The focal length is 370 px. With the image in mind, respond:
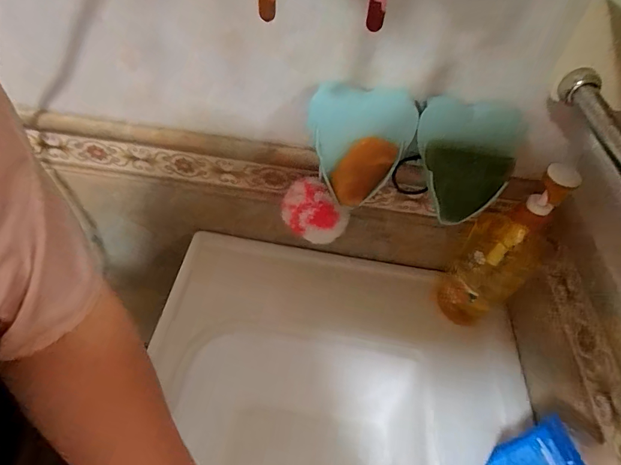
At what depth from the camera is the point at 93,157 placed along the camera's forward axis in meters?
0.51

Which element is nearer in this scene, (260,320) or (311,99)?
(311,99)

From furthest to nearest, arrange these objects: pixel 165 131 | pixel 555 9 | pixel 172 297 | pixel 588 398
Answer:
pixel 172 297
pixel 165 131
pixel 588 398
pixel 555 9

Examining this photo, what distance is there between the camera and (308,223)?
0.43 meters

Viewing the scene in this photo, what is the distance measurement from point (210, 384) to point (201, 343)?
6.3 cm

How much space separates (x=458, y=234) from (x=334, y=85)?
0.904ft

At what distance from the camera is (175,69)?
1.520 feet

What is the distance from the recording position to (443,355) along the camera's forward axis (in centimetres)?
53.1

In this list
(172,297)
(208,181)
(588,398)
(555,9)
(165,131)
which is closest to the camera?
(555,9)

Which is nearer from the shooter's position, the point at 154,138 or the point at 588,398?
the point at 588,398

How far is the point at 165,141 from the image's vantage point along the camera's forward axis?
1.564ft

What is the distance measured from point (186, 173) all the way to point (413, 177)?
0.30m

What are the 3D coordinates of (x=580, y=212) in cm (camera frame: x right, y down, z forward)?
(27.1, -2.0, 37.5)

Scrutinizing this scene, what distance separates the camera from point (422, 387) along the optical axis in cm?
53.0

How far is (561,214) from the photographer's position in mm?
383

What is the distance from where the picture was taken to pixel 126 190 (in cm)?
54.8

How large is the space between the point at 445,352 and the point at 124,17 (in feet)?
1.96

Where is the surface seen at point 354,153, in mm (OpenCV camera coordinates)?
(46, -82, 386)

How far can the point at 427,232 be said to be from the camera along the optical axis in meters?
0.53

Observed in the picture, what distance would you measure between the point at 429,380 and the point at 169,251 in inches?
17.83

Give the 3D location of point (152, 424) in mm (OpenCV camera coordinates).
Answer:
(-124, 150, 292)

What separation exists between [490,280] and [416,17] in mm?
312
